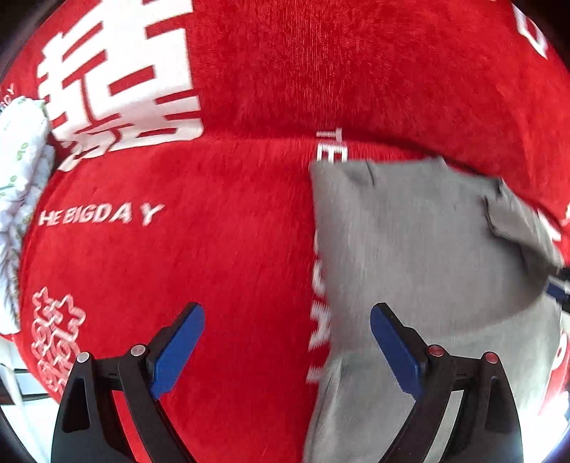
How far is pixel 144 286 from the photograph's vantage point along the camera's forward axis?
15.9 centimetres

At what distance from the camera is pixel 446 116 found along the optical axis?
0.458ft

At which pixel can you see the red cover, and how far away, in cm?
(213, 249), 17.4 cm

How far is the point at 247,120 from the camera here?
0.21m

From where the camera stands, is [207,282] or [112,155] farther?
[112,155]

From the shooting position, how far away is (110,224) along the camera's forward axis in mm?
176

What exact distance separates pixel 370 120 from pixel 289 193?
11.4 centimetres

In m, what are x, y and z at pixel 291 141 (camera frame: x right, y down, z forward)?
(0.006, -0.100, 0.203)

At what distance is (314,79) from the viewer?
0.516 feet

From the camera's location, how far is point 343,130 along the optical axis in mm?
204

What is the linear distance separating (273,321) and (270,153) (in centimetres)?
15.4

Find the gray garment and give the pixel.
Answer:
(420, 249)

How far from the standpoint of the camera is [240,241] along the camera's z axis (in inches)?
6.94

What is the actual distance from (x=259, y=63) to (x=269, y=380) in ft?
0.88

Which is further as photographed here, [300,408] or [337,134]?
[337,134]

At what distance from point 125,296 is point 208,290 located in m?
0.08

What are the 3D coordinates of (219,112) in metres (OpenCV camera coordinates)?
(-0.074, -0.144, 0.205)

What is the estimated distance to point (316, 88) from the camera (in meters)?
0.17
